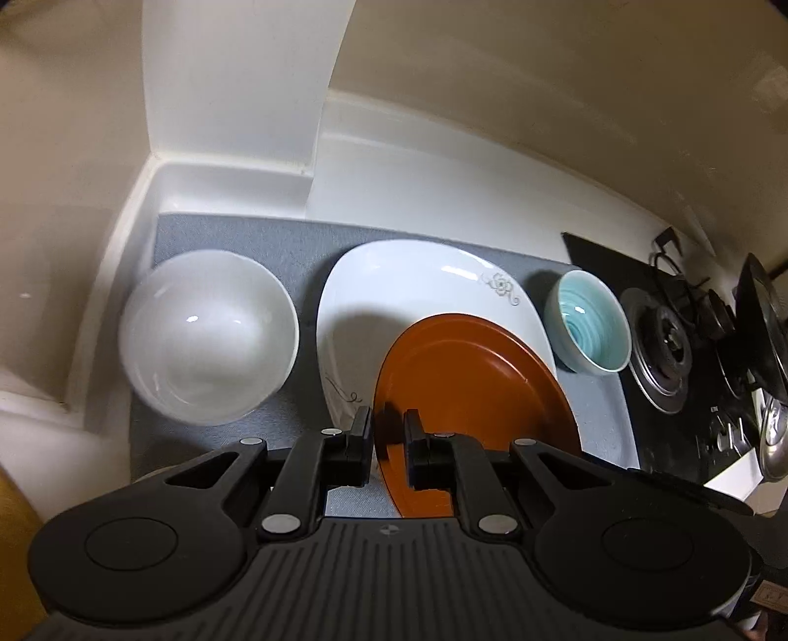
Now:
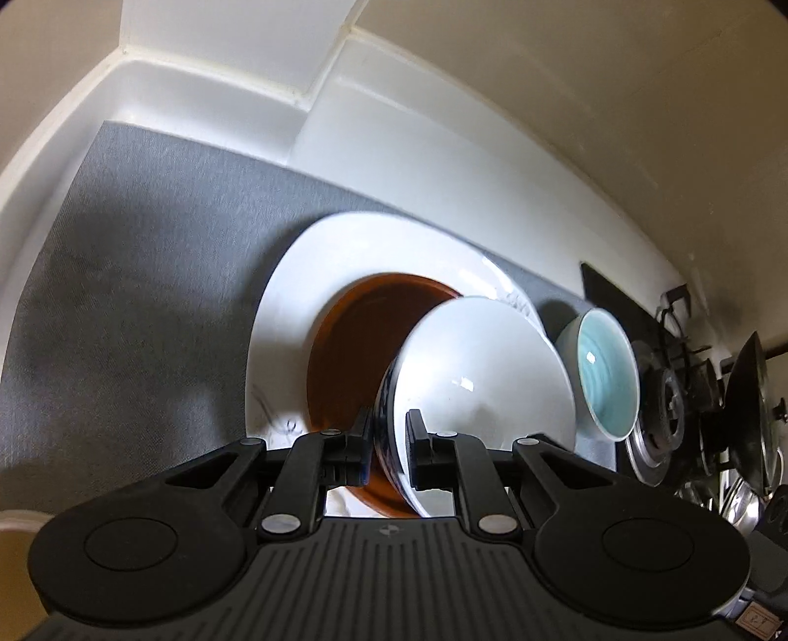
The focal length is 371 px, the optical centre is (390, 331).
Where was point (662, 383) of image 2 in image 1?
[657, 319]
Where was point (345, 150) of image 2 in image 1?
[346, 194]
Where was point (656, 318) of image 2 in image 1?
[650, 264]
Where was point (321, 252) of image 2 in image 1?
[349, 278]
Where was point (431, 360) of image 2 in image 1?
hidden
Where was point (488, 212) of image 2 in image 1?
[470, 213]
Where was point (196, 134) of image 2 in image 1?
[232, 210]
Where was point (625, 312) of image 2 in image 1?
[614, 266]
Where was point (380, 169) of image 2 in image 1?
[376, 203]
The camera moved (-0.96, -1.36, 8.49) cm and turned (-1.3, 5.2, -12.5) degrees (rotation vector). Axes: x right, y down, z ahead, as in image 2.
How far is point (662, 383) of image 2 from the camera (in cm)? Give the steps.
Match in image 1: (657, 319)
Lens distortion: too large to triangulate
Depth by eye ≈ 37.7 cm
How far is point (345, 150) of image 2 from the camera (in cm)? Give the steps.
Match in image 1: (346, 194)
Lens distortion: too large to triangulate
Depth by eye ≈ 27.5 cm
